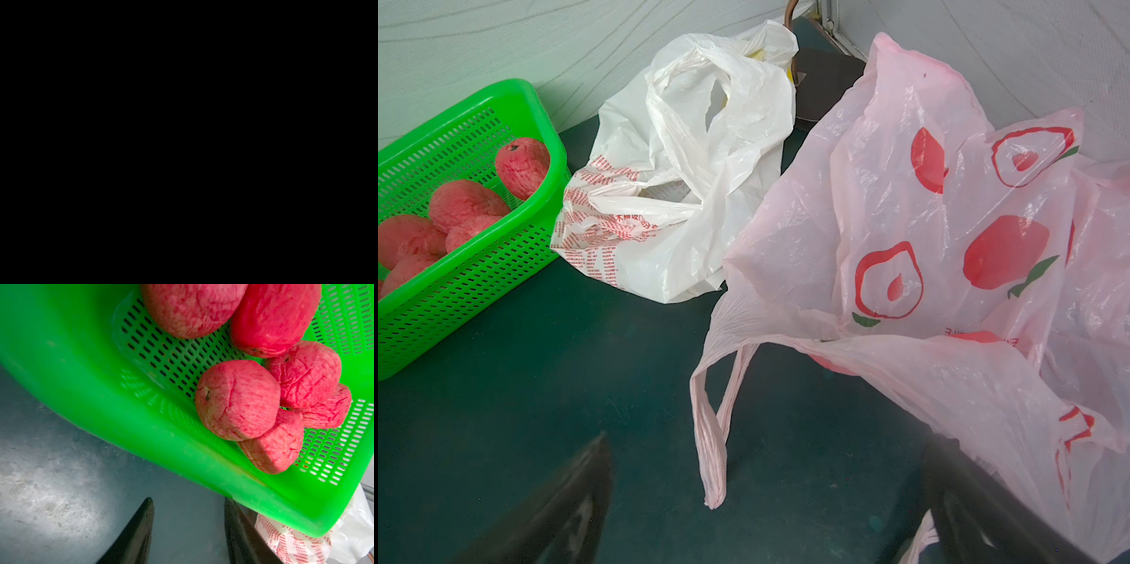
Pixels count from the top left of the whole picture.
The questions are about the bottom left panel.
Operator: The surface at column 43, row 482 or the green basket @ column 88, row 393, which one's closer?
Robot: green basket @ column 88, row 393
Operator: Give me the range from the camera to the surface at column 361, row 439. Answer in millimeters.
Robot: 221
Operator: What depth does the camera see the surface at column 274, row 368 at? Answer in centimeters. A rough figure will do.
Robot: 14
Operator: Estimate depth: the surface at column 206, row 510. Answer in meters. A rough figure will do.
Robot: 0.22
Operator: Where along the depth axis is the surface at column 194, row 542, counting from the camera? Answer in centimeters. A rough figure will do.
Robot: 22
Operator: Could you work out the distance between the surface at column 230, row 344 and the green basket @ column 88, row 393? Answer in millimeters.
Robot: 148
